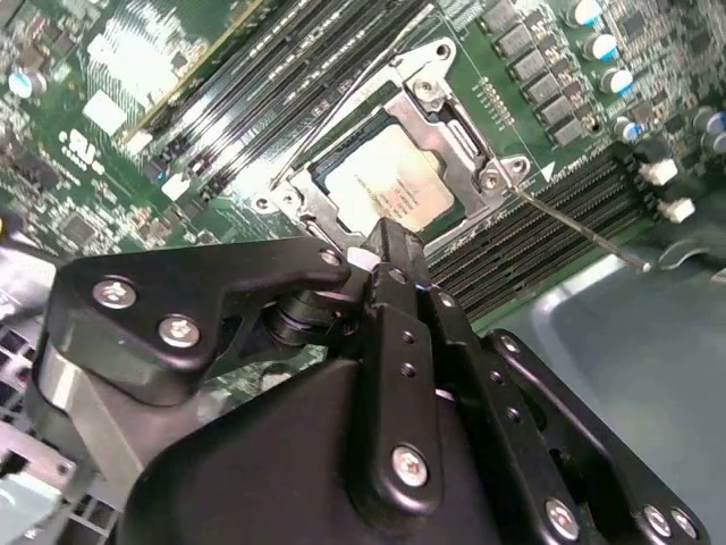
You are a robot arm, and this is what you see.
| distance from the spot at pixel [92, 170] to the flat square silver-grey cpu @ [391, 181] | 5.0 in |
| camera-to-spot at pixel [432, 260] distance | 8.3 in |
| the flat square silver-grey cpu @ [391, 181] distance from viewpoint | 7.3 in |
| the spot at pixel [617, 366] → the spot at pixel [495, 250] length | 2.7 in |
